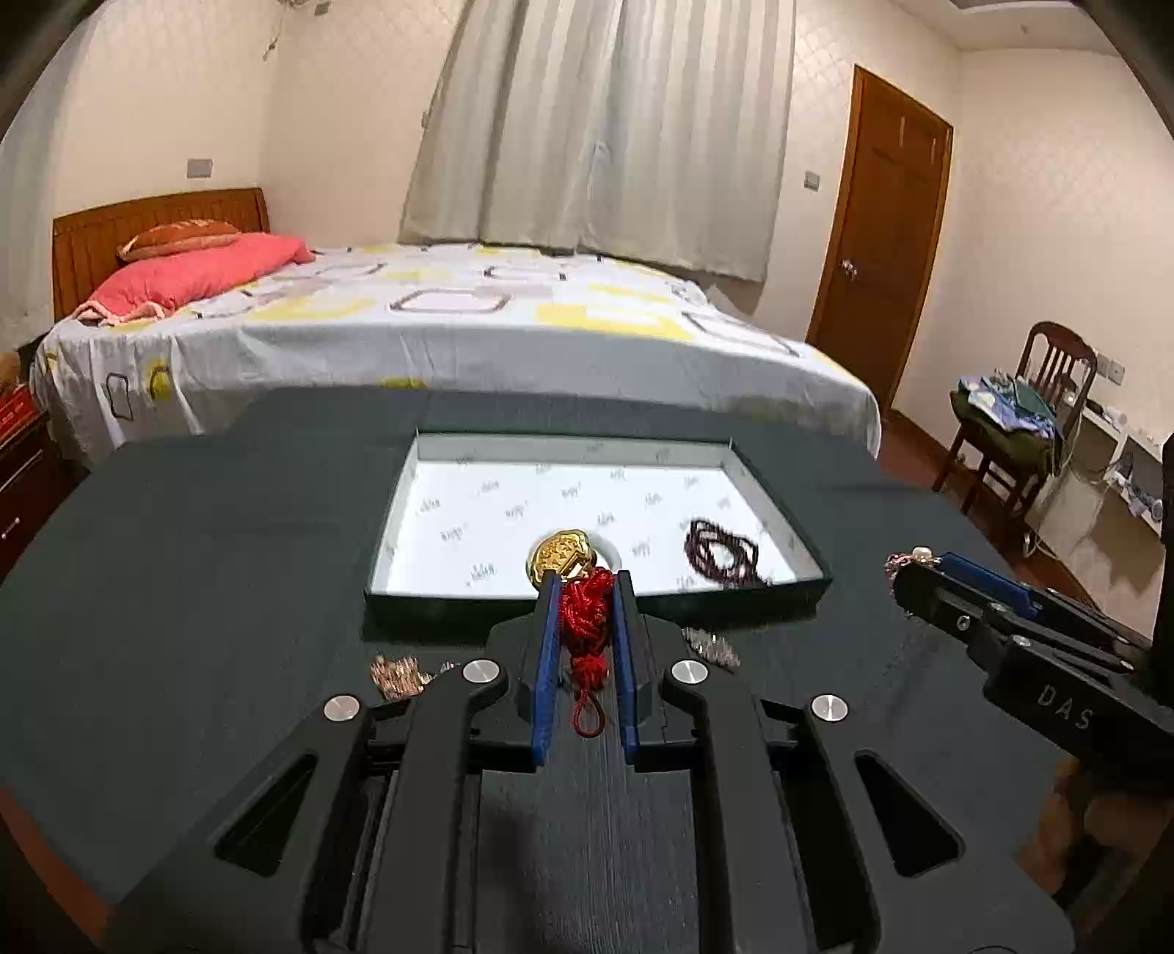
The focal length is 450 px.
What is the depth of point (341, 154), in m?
1.461
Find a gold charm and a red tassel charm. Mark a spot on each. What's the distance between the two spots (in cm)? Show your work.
Gold charm: pixel (564, 551), depth ≈ 13.5 cm
Red tassel charm: pixel (585, 621), depth ≈ 11.2 cm
Offset in the image plane ≈ 1.6 cm
Depth offset = 13.5 − 11.2 = 2.3 cm
Distance = √(offset in the image plane² + depth offset²) = √(1.6² + 2.3²) = 2.8 cm
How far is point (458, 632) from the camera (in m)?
0.262
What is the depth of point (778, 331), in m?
2.130
